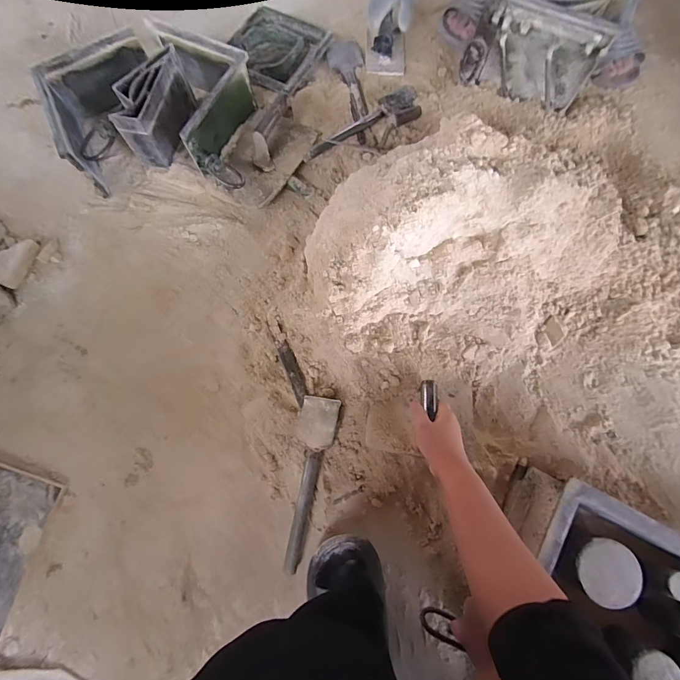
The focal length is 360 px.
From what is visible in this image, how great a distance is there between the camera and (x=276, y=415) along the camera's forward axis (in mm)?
609

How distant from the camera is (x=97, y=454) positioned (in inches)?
23.75

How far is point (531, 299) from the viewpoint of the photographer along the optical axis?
2.011 feet

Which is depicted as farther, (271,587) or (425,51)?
(425,51)

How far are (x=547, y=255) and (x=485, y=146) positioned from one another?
0.206 meters

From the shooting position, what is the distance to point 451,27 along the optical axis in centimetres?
80.8

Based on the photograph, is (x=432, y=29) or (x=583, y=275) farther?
(x=432, y=29)

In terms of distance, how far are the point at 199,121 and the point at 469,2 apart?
0.644 metres

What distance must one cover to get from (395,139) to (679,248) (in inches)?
21.43

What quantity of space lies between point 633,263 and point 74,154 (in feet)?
3.240

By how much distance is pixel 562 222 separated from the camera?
53.9 centimetres

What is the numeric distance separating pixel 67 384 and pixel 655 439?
1.002 m

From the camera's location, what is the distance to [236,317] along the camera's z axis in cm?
66.5

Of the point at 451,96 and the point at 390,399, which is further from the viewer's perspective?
the point at 451,96

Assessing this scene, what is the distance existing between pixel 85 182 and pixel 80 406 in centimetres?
46.0

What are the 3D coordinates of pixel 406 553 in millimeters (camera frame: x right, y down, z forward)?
(103, 330, 555)

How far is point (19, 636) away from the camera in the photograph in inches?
21.10

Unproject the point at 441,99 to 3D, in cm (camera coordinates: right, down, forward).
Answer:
(20.5, -48.3, 74.2)

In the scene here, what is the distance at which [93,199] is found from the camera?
748 mm

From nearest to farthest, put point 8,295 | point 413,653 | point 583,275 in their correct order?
1. point 413,653
2. point 583,275
3. point 8,295

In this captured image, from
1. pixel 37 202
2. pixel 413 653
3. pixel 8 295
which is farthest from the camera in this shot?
pixel 37 202

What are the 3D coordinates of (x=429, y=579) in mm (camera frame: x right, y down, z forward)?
(135, 362, 541)

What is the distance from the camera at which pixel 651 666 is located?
16.00 inches
